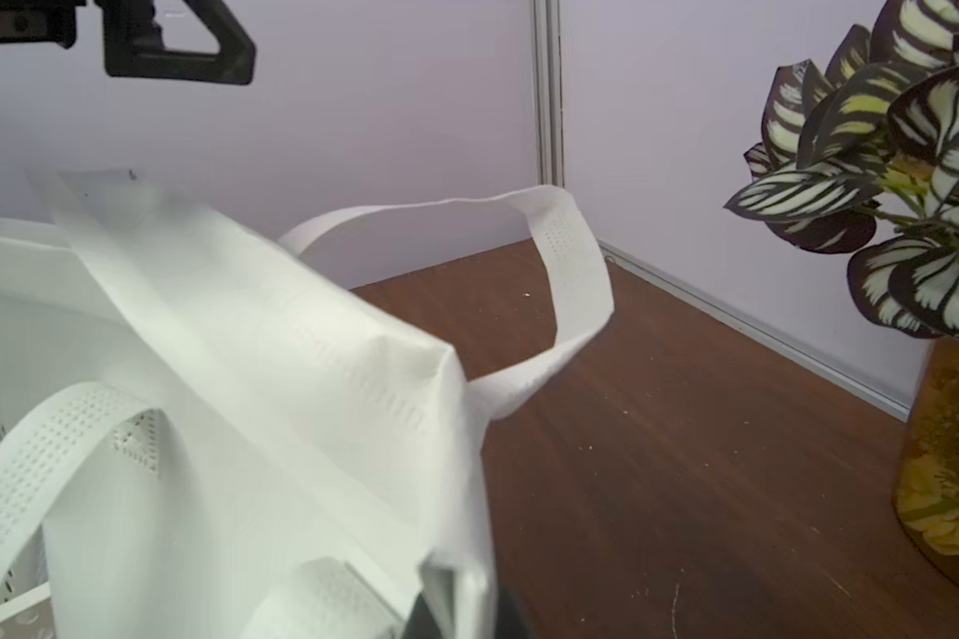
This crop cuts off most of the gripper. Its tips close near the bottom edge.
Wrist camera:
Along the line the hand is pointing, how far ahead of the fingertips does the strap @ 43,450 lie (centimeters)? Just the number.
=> 6.5
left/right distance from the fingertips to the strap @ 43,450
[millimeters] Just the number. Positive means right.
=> -122
